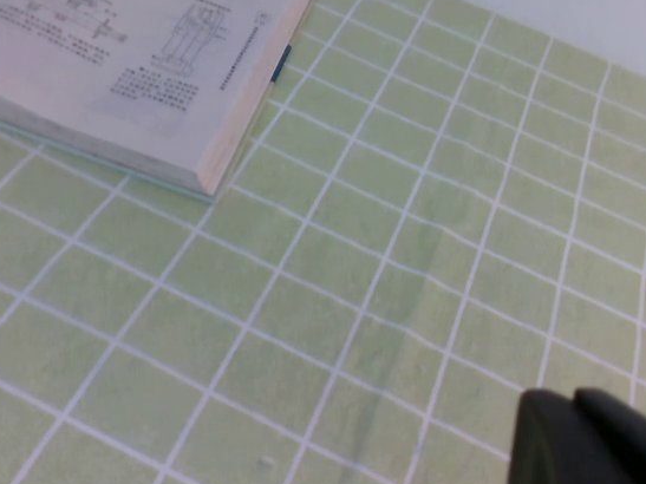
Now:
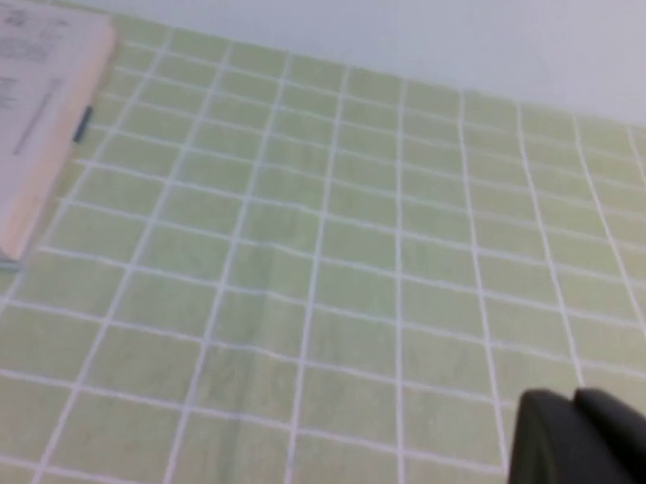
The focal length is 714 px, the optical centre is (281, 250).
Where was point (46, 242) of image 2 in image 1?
[237, 181]
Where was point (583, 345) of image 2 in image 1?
out of view
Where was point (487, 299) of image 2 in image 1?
[644, 331]
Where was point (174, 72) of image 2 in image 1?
[375, 18]
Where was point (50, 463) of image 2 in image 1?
[216, 390]
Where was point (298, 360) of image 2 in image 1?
[443, 351]
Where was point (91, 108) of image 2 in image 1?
[290, 47]
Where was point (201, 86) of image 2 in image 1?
[399, 39]
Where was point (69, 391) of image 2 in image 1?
[239, 329]
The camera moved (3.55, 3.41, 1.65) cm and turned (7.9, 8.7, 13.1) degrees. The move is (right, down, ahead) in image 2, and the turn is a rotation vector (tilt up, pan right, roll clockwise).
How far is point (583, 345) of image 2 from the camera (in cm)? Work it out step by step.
In image 1: out of view, so can't triangulate
Depth ≈ 40.8 cm
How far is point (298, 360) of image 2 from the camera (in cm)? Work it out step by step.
In image 1: (443, 351)
Lens distortion: small
Without the rotation = (443, 351) rotated by (-7.9, -8.7, -13.1) degrees = (365, 422)
Disparity in x = 365 - 298 = 67 px
Pixels from centre = 365 - 281 = 84 px
Depth = (focal length · move right - pixels from centre · move ahead) / disparity = (714 · 3.55 - 84 · 1.65) / 67 = (2534.7 - 138.6) / 67 = 2396.1 / 67 = 35.8 cm
